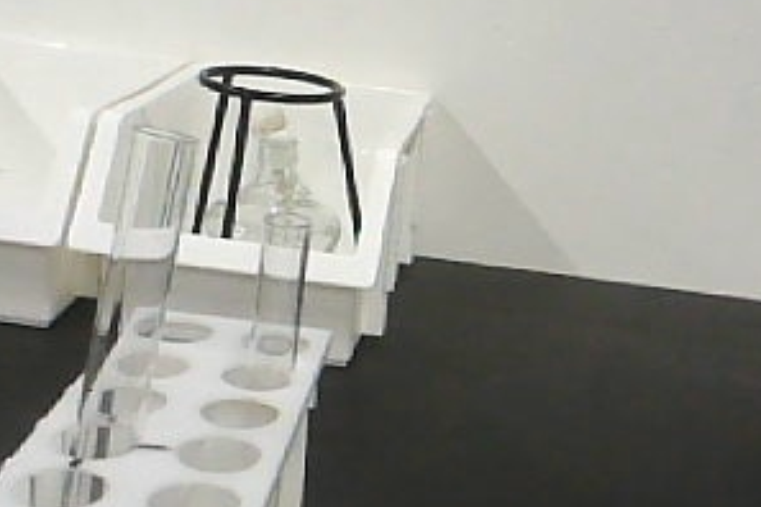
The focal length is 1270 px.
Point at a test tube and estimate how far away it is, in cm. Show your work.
Location: (152, 203)
Endpoints: (105, 454), (163, 132)
Apparent span = √((163 − 105)² + (454 − 132)²) = 327 px
Real span ≈ 8.9 cm
Distance from the camera = focal length × real span / apparent span = 1270 × 8.9 / 327 = 34.6 cm
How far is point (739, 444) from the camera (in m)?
0.649
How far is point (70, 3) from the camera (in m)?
0.827
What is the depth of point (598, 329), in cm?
78.3
